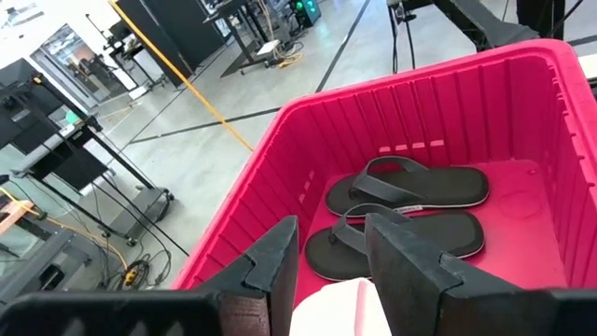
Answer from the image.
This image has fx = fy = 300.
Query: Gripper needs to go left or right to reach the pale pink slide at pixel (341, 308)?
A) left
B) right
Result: B
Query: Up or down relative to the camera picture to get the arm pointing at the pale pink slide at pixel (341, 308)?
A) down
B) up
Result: A
